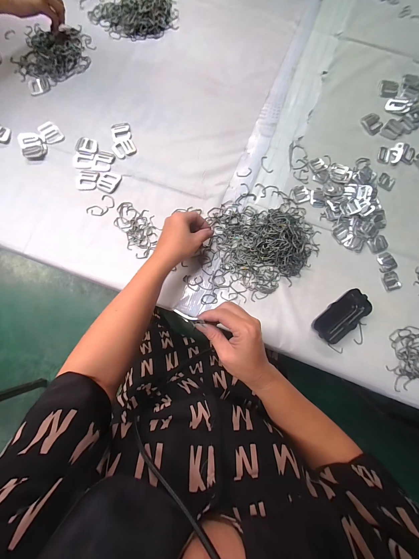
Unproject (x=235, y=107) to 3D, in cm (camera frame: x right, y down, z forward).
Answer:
(6.1, -39.7, 54.1)

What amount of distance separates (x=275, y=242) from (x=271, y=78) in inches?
16.83

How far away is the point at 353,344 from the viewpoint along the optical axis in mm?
433

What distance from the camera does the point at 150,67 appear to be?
0.57 meters

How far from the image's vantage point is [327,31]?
1.953 ft

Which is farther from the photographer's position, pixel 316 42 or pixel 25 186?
pixel 316 42

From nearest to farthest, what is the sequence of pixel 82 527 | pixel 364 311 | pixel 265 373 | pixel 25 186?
pixel 82 527
pixel 265 373
pixel 364 311
pixel 25 186

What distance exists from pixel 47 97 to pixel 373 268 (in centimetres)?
81.7

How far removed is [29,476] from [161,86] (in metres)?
0.72

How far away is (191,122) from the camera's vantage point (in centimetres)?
53.7

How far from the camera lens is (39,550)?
0.14 meters

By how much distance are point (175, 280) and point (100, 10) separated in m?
0.75

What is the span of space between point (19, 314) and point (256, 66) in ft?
5.00

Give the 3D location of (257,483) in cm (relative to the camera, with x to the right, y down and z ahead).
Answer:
(4.4, 18.7, 21.5)

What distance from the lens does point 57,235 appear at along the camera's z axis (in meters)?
0.47

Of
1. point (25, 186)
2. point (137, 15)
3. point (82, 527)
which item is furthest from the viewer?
point (137, 15)

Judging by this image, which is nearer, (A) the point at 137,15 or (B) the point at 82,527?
(B) the point at 82,527

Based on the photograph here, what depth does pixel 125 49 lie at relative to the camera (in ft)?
1.90

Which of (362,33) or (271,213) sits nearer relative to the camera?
(271,213)

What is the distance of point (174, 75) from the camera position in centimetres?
57.0

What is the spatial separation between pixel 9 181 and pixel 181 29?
56.6 centimetres

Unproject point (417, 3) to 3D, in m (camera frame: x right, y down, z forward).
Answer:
(0.546, -0.724, 0.615)

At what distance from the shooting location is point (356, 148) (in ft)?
1.70
